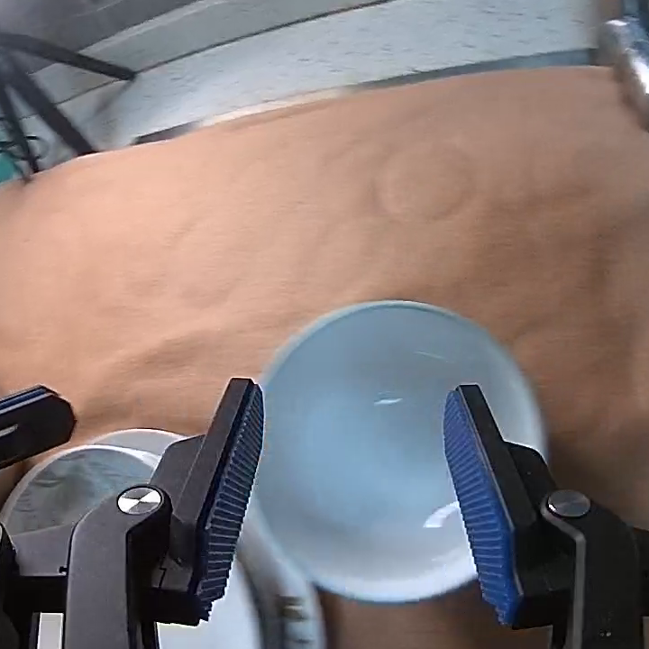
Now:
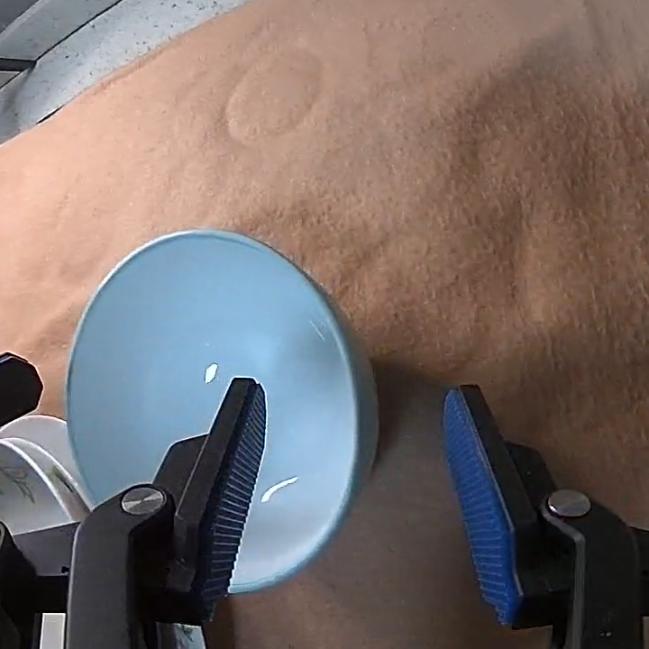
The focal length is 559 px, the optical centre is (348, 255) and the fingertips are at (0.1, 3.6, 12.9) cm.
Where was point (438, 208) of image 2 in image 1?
[573, 310]
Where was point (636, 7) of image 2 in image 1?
out of view
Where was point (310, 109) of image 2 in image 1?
[465, 204]
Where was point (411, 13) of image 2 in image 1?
[562, 139]
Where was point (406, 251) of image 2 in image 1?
[545, 341]
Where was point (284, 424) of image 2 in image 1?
[409, 471]
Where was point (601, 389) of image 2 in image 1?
out of view
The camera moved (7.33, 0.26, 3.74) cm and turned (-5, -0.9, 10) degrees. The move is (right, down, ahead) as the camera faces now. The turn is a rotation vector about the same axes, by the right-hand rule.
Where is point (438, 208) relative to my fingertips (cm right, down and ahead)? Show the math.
Match in image 1: (573, 310)
Lens distortion: too large to triangulate
Estimated depth ~ 19.7 cm
Right of the camera = (x - centre x) * depth / focal length = (438 - 348) * 19.7 / 559 = 3.2 cm
Down from the camera = (y - centre y) * depth / focal length = (208 - 255) * 19.7 / 559 = -1.7 cm
From the fingertips = (right, down, depth) - fingertips = (3.2, -1.7, 19.7) - (0.1, 3.6, 12.9) = (3.1, -5.3, 6.8) cm
Is that point where the fingertips would close? no
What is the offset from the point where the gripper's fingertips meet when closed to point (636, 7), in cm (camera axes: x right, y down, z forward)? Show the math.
Match in image 1: out of view, so can't triangulate
Estimated depth ~ 17.8 cm
Right of the camera ~ 11.1 cm
Down from the camera ~ -9.5 cm
From the fingertips = (right, down, depth) - fingertips = (11.1, -9.5, 17.8) - (0.1, 3.6, 12.9) = (11.0, -13.1, 4.9) cm
Is that point where the fingertips would close? no
